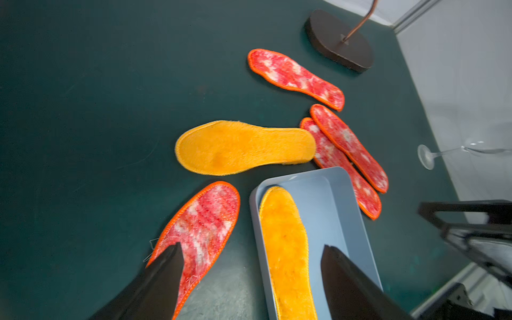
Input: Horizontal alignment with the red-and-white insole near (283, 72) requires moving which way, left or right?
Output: right
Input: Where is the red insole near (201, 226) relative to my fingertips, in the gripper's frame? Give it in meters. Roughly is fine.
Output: left: 0.07 m, down: 0.09 m and forward: 0.10 m
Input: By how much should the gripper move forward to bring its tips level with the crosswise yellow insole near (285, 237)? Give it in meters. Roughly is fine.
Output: approximately 0.12 m
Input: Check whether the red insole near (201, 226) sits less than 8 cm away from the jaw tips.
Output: no
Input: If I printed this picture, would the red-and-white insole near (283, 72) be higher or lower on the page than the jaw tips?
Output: higher
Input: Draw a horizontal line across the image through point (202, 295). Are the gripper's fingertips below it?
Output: no
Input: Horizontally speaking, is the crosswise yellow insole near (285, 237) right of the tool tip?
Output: yes
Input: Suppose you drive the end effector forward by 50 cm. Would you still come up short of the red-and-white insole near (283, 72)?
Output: no
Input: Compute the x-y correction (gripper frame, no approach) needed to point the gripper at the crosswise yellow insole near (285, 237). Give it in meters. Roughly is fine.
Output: right: 0.05 m and down: 0.13 m
